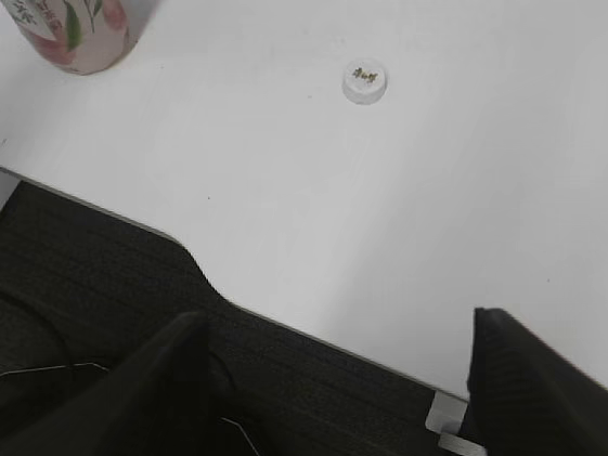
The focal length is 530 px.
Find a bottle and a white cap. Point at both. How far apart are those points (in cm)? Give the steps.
Bottle: pixel (80, 35), depth ≈ 32.9 cm
White cap: pixel (364, 83), depth ≈ 35.0 cm
Offset across the image ≈ 17.6 cm
Depth offset = 35.0 − 32.9 = 2.1 cm
Total distance = √(offset across the image² + depth offset²) = √(17.6² + 2.1²) = 17.7 cm
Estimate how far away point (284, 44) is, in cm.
36.8
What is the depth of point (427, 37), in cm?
37.1
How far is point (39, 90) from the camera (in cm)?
35.6
